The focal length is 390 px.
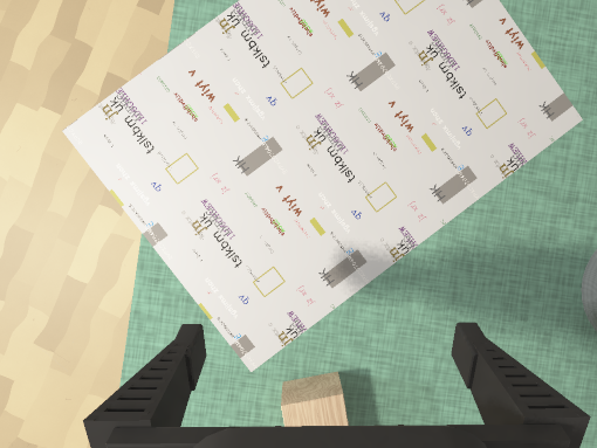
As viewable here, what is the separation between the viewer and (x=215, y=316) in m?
0.274

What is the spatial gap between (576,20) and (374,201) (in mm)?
194

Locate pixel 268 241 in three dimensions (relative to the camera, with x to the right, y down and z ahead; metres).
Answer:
(-0.021, 0.012, 0.270)

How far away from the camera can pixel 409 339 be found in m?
0.277

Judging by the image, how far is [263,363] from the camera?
0.277 metres

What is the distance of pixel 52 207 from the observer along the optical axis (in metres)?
0.269

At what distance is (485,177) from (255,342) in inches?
7.87

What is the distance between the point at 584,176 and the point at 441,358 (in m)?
0.167

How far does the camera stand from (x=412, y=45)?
261 mm

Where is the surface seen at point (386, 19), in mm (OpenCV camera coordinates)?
(62, -142, 259)

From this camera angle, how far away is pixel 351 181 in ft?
0.878

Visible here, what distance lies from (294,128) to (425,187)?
101 millimetres

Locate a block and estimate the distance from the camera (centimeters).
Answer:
(314,401), 24.7 centimeters

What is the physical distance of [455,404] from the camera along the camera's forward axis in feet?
0.920

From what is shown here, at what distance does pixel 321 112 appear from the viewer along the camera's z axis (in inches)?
10.39
